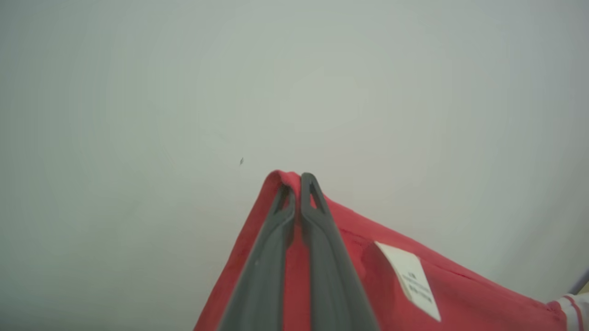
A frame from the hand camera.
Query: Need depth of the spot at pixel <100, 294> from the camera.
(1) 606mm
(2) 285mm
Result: 2
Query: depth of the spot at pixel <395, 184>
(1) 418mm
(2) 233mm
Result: 1
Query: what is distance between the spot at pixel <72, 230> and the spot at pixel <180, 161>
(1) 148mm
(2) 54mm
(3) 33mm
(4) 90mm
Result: 1
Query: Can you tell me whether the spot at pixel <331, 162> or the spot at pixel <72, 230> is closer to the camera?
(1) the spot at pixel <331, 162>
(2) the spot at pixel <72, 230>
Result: 2
